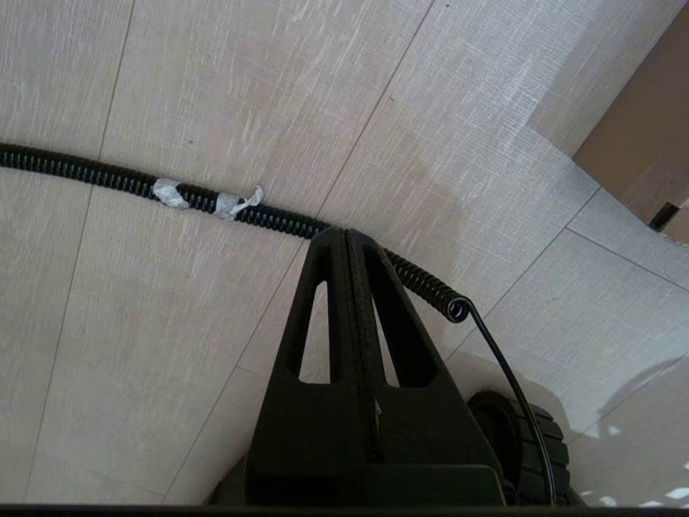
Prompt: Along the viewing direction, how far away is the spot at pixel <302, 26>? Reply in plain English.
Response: The distance from the camera to the spot at pixel <302, 26> is 35.8 cm.

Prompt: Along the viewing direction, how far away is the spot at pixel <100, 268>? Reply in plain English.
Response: The distance from the camera to the spot at pixel <100, 268> is 47.6 cm.

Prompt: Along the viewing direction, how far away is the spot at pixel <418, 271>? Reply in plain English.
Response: The distance from the camera to the spot at pixel <418, 271> is 40.4 cm.

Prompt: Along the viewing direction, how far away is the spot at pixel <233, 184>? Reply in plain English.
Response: The distance from the camera to the spot at pixel <233, 184> is 42.4 cm.

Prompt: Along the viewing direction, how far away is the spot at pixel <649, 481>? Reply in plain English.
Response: The distance from the camera to the spot at pixel <649, 481> is 61.4 cm.

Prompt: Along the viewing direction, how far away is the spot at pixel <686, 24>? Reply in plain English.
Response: The distance from the camera to the spot at pixel <686, 24> is 33.8 cm.

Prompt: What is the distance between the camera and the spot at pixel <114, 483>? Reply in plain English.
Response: In camera coordinates, the spot at pixel <114, 483> has a depth of 66.7 cm.

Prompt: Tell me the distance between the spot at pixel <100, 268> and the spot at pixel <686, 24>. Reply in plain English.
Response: In the real scene, the spot at pixel <100, 268> and the spot at pixel <686, 24> are separated by 53.8 cm, point to point.

